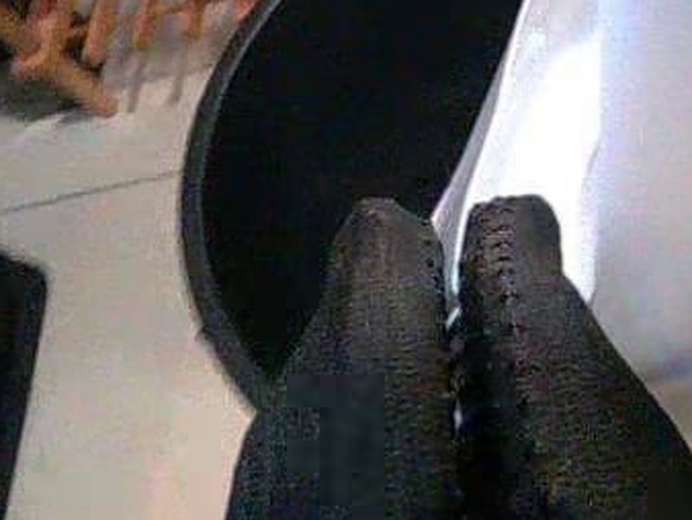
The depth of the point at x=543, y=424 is 0.064 metres.
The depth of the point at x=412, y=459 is 0.062 metres.
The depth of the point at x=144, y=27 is 0.700 metres.
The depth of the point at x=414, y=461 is 0.062 metres.
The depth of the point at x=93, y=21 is 0.689 metres.
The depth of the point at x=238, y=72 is 0.316 metres.
